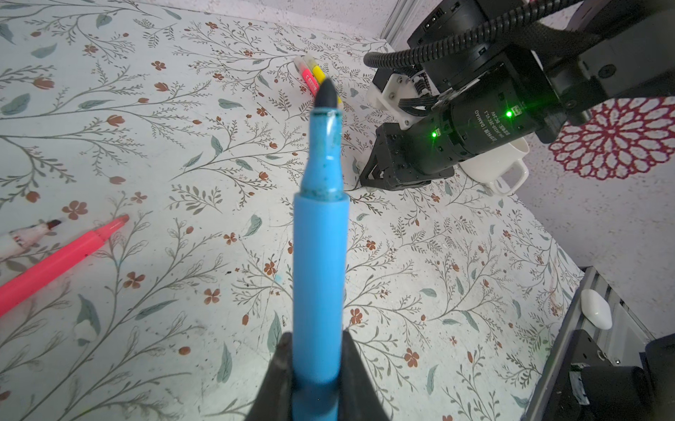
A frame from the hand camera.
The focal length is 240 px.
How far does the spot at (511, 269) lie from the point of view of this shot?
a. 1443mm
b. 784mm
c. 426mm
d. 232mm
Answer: c
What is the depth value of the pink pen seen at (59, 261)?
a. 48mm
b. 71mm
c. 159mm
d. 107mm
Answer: c
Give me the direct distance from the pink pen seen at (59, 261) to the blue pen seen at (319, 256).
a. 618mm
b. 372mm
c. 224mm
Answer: c
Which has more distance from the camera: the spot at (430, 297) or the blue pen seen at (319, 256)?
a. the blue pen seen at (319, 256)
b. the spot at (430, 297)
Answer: b
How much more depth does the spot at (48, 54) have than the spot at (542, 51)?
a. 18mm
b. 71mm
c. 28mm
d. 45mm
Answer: b
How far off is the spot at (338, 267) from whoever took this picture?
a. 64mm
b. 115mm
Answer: a
